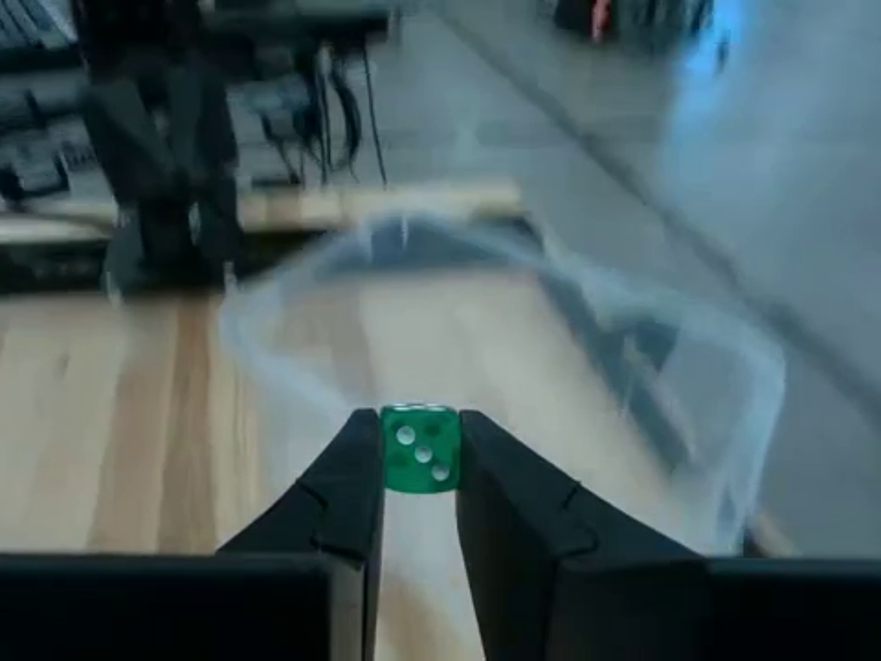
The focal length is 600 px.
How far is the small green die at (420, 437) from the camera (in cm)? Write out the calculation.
Physical size ≈ 1.5 cm
Edge pixels: (420, 404), (420, 492)
Size in the image = 492 − 404 = 88 px
Distance = focal length × physical size / size in the image = 600 × 1.5 / 88 = 10.2 cm
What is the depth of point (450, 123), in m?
3.06
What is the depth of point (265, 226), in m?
0.64
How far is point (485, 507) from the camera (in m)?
0.08
